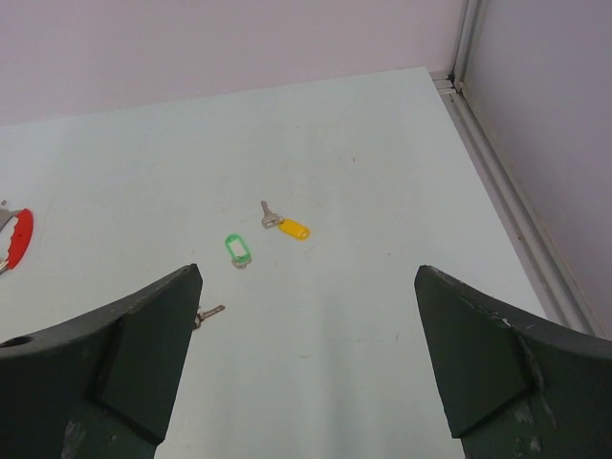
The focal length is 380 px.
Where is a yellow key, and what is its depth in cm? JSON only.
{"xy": [296, 229], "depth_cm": 50.8}
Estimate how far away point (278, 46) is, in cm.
66.4
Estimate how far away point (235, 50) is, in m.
0.66
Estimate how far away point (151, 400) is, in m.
0.10
